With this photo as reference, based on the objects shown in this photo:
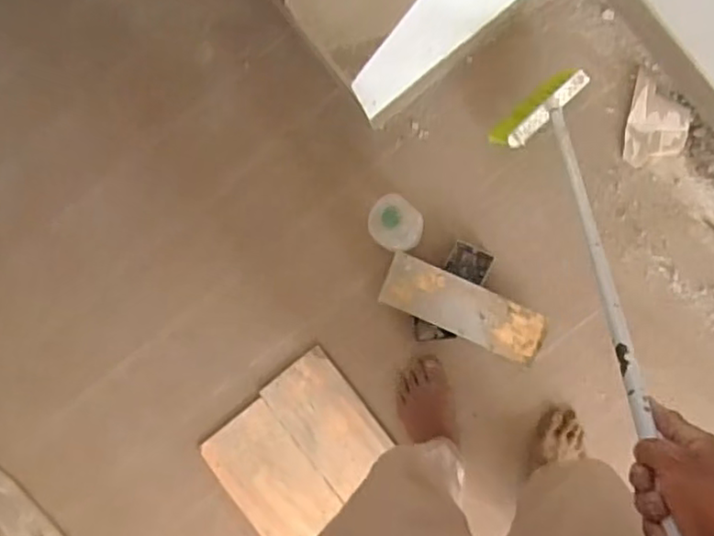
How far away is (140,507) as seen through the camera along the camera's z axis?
1.217 metres

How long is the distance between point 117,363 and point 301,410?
1.282ft

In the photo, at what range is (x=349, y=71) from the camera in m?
0.856

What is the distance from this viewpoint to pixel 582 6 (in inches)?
42.95

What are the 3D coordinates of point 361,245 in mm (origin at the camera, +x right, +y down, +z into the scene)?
(7, -40, 1152)

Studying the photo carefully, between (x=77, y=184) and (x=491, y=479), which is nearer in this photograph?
(x=491, y=479)

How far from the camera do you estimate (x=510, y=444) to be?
1141mm

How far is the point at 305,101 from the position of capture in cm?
111.9

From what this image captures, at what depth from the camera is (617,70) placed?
1100 mm

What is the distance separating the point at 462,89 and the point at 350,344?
1.609ft

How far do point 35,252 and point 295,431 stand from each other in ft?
2.080

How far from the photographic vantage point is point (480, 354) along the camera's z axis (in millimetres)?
1145

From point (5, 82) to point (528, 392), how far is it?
117.0cm

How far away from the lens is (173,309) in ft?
4.025

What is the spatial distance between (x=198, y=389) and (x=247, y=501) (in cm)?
22.7

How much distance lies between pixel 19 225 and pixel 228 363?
1.707ft

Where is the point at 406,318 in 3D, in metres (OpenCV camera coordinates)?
(0.087, 0.089, 1.148)

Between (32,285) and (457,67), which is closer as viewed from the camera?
(457,67)

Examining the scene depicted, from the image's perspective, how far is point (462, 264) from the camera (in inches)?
44.27

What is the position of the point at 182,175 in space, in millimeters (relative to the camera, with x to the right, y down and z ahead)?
(-327, -172, 1207)

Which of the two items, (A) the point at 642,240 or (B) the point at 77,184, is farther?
(B) the point at 77,184
